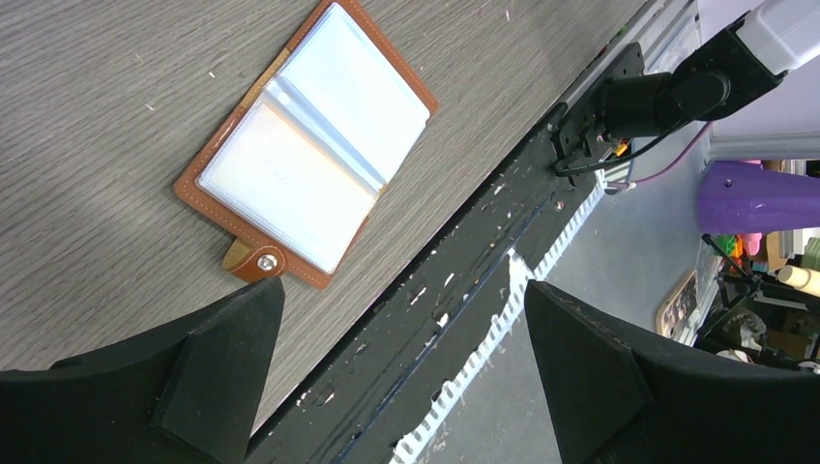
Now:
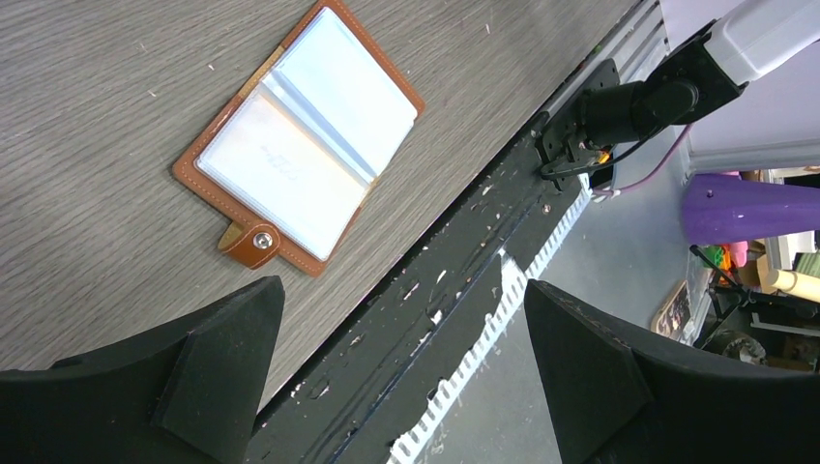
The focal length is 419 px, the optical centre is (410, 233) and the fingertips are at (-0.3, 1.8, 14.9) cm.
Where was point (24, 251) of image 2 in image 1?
[24, 279]
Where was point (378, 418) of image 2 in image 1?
[382, 420]
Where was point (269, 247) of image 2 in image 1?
[274, 268]
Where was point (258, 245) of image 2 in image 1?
[263, 266]
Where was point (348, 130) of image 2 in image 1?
[357, 136]
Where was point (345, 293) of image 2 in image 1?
[352, 302]
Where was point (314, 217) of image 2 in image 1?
[320, 229]
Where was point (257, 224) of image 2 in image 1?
[262, 246]
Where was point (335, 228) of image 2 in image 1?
[341, 240]
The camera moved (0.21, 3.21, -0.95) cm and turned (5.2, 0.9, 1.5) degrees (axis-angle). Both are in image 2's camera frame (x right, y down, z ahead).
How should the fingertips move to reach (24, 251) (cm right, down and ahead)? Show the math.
Same point in image 1: (24, 279)
Lens distortion: small
With the camera's turn undone = (24, 279) rotated by (-5.2, -0.9, -1.5) degrees = (7, 330)
Parallax in y = 330 - 251 = 79 px
Pixels from centre = 330 - 233 = 97 px
Depth = (focal length * move down - pixels from centre * move ahead) / parallax = (419 * 3.21 - 97 * (-0.95)) / 79 = (1344.99 - (-92.15)) / 79 = 1437.14 / 79 = 18.2 cm
Right of the camera ~ -17.0 cm
Down from the camera ~ 0.8 cm
Offset = (right, down, depth) - fingertips = (-17.0, 0.8, 18.2) - (-0.3, 1.8, 14.9) = (-16.7, -1.0, 3.3) cm
Would the fingertips close on that exact spot? no
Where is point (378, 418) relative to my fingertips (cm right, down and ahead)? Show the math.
Same point in image 1: (382, 420)
Lens distortion: small
With the camera's turn undone = (382, 420) rotated by (-5.2, -0.9, -1.5) degrees = (380, 469)
Parallax in y = 469 - 418 = 51 px
Pixels from centre = 469 - 233 = 236 px
Depth = (focal length * move down - pixels from centre * move ahead) / parallax = (419 * 3.21 - 236 * (-0.95)) / 51 = (1344.99 - (-224.2)) / 51 = 1569.19 / 51 = 30.8 cm
Right of the camera = (x - centre x) * depth / focal length = (378 - 410) * 30.8 / 419 = -2.4 cm
Down from the camera = (y - centre y) * depth / focal length = (418 - 233) * 30.8 / 419 = 13.6 cm
Offset = (right, down, depth) - fingertips = (-2.4, 13.6, 30.8) - (-0.3, 1.8, 14.9) = (-2.1, 11.8, 15.9) cm
Would the fingertips close on that exact spot? no
